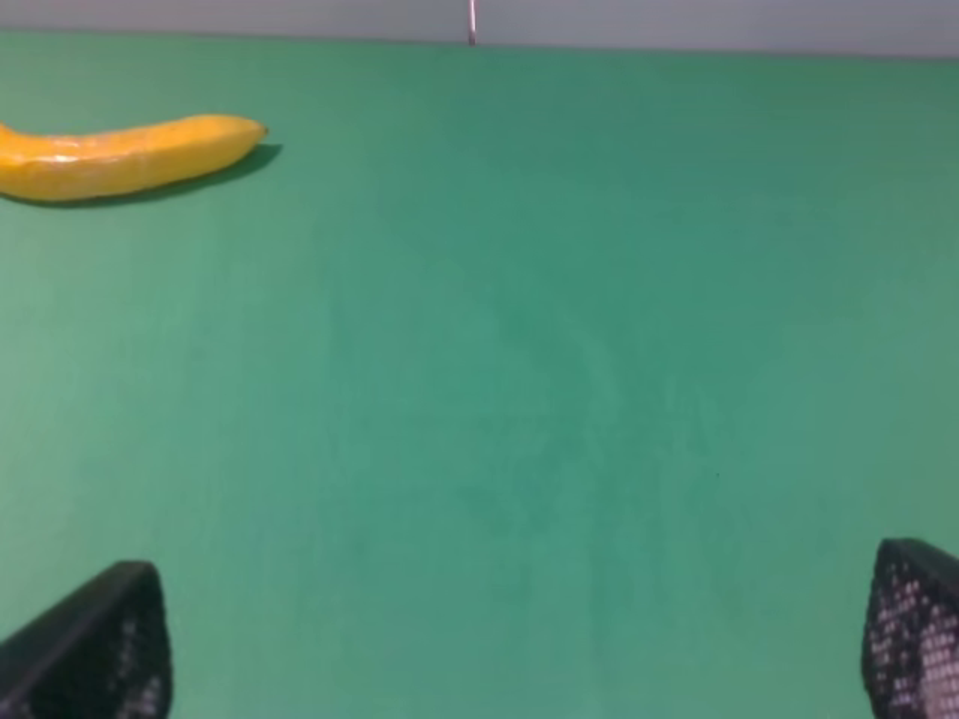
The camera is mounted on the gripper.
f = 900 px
- How far forward is the green cloth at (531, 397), measured from the fingertips along where the gripper points? Answer in centimetres. Answer in a sentence.
- The approach depth from the fingertips to the green cloth is about 30.7 cm.
- Operator check: the green cloth left or right of TCP? Answer in a sentence.
- Relative to the end effector, the green cloth falls on the right.
